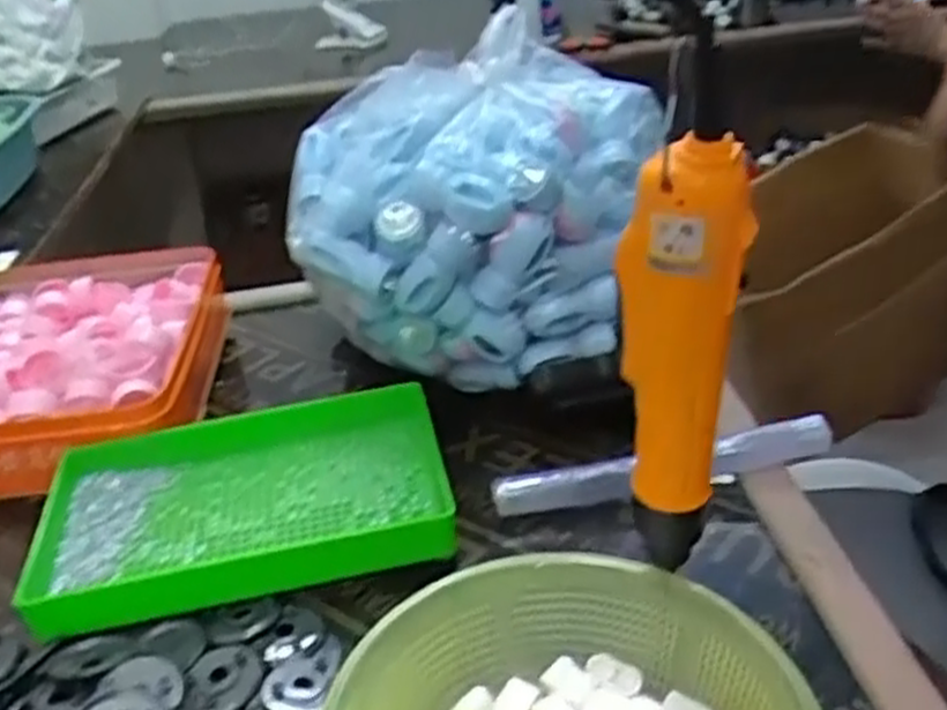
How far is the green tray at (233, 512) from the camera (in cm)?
57.5
